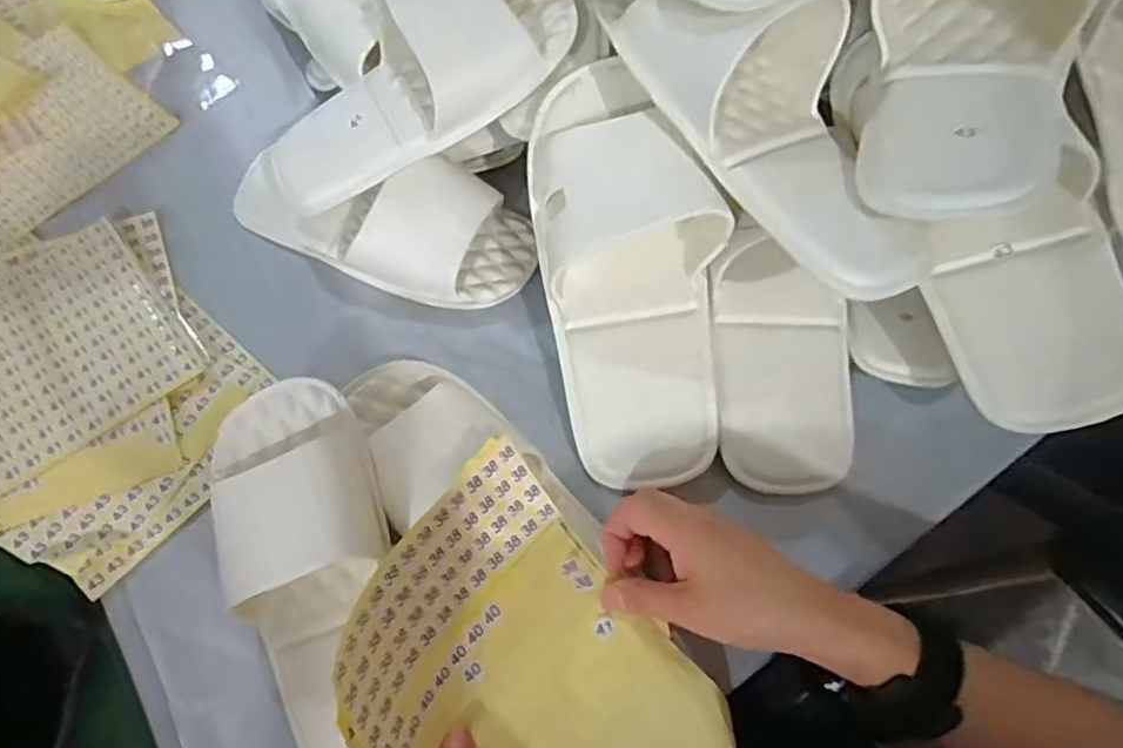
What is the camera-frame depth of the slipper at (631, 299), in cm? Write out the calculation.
Edge pixels: (608, 57), (680, 485)
Physical size parallel to the image plane ~ 27.2 cm
Apparent size = sqrt((680 - 608)**2 + (485 - 57)**2) = 434 px
Focal length ~ 650 px
Depth = focal length * physical size / apparent size = 650 * 27.2 / 434 = 40.7 cm
